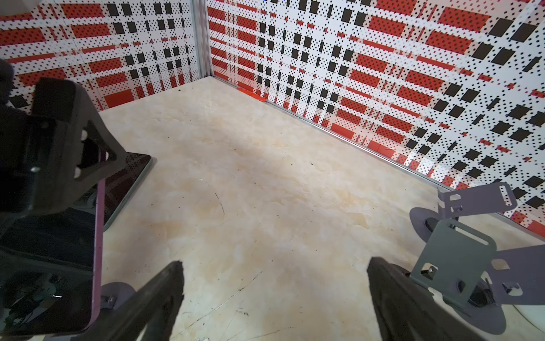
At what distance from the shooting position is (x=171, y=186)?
0.334 m

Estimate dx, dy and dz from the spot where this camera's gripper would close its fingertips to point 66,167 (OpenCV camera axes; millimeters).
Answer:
(-113, -50, 9)

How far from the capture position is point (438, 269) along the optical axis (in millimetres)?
219

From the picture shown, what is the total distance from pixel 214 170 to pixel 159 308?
0.993ft

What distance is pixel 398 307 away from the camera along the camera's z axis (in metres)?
0.069

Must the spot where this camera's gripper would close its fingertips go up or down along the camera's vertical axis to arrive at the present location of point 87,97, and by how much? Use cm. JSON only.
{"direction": "up", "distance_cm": 8.9}

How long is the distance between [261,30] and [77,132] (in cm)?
55.9

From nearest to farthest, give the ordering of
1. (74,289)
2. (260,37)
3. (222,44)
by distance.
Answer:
(74,289), (260,37), (222,44)

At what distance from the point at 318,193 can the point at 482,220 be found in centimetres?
34.2

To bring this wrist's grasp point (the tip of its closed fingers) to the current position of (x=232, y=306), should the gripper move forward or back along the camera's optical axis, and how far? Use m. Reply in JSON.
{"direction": "forward", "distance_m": 0.136}

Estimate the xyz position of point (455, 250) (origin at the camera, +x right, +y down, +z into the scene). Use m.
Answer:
(0.202, 0.088, 0.214)

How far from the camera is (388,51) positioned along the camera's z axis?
416 mm

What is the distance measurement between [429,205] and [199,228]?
1.461 feet

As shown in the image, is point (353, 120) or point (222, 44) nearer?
point (353, 120)

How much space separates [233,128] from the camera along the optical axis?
0.477m

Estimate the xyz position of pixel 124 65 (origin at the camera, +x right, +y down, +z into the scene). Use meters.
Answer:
(-0.405, -0.252, 0.508)

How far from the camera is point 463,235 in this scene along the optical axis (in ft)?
0.693

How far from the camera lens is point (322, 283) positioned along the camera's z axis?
263mm

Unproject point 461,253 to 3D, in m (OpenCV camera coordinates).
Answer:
(0.207, 0.091, 0.213)

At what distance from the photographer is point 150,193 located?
31.9cm

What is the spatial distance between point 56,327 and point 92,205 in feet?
0.284

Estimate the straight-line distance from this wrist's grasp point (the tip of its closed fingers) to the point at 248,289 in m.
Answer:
0.183

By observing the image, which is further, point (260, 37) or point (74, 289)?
point (260, 37)

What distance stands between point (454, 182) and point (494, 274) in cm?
28.7

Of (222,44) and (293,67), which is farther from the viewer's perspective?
(222,44)

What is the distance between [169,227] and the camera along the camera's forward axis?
0.285 meters

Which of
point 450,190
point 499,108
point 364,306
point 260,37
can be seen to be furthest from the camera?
point 260,37
